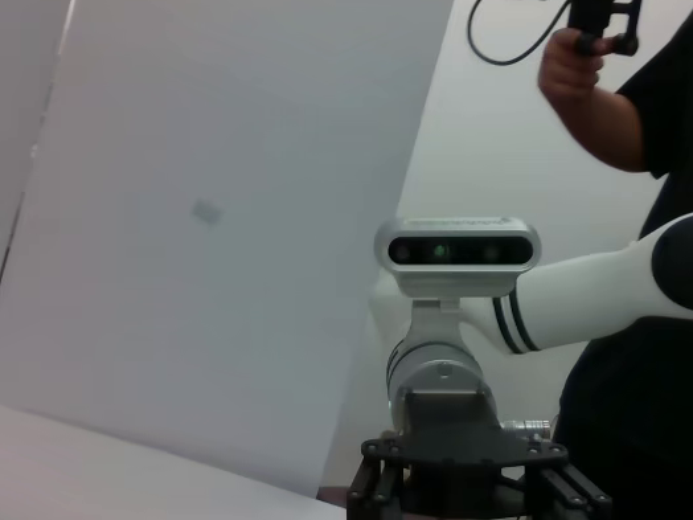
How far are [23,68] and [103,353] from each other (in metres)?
0.309

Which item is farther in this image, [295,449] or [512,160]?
[512,160]

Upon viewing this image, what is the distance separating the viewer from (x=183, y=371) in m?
0.868

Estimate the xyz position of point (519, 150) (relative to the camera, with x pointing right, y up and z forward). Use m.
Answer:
(0.532, 0.339, 2.507)

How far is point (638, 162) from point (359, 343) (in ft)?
1.502

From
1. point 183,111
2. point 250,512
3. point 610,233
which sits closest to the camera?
point 250,512

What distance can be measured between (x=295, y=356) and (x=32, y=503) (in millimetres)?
303

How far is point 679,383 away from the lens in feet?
2.788

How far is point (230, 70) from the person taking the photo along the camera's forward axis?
2.819 feet

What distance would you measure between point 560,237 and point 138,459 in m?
1.937

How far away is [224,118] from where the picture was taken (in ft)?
2.825

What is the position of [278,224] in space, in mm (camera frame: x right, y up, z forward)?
(-73, 38, 860)

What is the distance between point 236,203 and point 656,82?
0.537 meters

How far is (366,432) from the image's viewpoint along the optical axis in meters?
2.656

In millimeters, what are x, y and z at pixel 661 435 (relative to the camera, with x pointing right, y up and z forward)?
(329, -184, 858)

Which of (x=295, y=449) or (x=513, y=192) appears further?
(x=513, y=192)

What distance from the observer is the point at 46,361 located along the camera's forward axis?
877mm

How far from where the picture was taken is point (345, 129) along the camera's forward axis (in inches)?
33.56

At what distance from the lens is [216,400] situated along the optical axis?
86.6 centimetres

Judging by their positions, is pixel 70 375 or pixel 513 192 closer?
pixel 70 375

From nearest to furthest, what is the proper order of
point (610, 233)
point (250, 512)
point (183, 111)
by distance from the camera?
point (250, 512) < point (183, 111) < point (610, 233)

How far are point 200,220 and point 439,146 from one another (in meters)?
1.744

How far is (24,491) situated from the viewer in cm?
67.3
